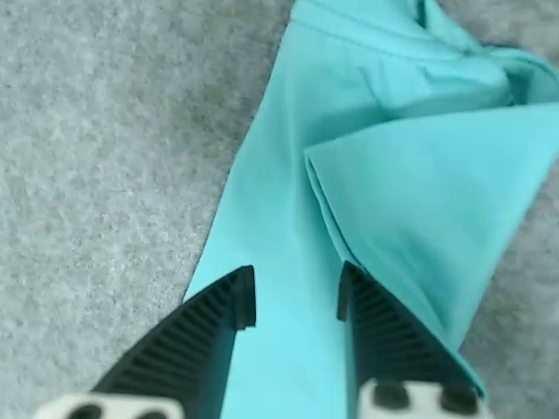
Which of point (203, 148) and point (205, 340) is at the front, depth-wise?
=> point (205, 340)
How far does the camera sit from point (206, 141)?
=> 6.5 in
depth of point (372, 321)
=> 4.0 in
